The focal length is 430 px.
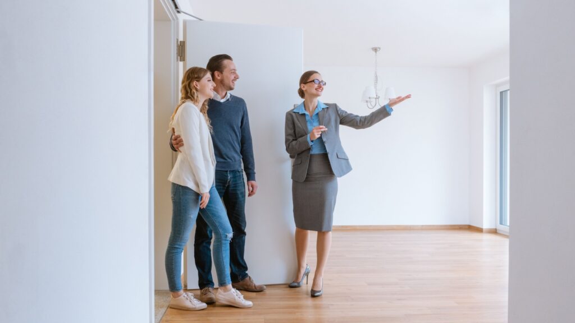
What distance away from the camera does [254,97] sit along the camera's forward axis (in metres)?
2.89

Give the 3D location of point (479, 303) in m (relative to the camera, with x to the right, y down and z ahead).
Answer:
(1.13, 0.84, 2.55)

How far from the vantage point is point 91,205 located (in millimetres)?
1046

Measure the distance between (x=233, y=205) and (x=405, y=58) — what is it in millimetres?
3888

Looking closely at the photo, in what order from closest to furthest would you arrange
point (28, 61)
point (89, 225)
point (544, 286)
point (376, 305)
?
point (28, 61) < point (89, 225) < point (544, 286) < point (376, 305)

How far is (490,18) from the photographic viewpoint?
4.20 metres

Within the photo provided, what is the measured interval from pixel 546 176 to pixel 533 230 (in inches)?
7.9

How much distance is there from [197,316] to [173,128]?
104cm

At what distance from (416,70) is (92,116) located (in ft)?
18.8

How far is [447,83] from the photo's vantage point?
619cm

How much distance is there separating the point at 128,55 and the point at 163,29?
148 cm

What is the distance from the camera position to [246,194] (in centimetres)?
290

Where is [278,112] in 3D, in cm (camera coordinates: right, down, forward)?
(-6, -33, 293)

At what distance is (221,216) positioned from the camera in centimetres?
241

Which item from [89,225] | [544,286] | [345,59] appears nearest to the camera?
[89,225]

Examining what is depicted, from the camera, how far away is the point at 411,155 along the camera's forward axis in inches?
241

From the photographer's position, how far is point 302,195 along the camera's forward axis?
109 inches

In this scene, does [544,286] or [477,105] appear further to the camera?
[477,105]

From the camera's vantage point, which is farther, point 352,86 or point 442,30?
point 352,86

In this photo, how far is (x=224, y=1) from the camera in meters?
3.81

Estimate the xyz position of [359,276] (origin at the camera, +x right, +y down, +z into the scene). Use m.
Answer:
(0.53, 0.85, 3.19)

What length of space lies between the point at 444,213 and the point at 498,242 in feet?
4.02

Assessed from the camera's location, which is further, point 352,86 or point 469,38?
point 352,86
